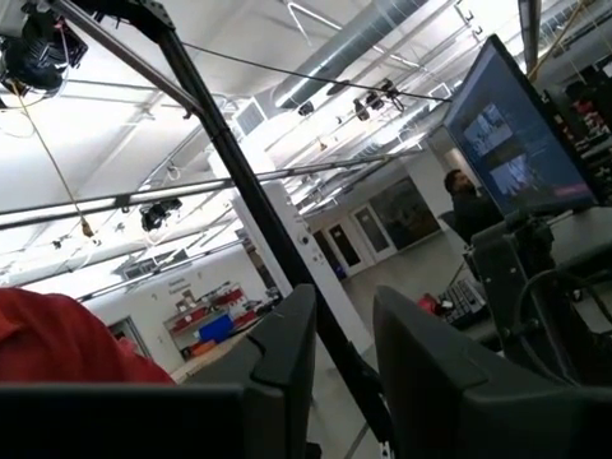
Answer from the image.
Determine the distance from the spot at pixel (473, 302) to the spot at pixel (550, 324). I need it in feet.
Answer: 3.2 feet
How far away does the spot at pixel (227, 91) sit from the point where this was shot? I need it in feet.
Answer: 12.6 feet
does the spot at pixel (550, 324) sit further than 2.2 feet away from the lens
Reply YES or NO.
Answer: NO
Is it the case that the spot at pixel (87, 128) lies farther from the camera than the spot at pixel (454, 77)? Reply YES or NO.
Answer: NO
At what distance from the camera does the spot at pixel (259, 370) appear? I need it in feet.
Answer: 0.2 feet
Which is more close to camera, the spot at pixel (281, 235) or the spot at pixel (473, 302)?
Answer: the spot at pixel (281, 235)
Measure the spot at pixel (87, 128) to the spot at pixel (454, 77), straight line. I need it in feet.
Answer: 14.0 feet
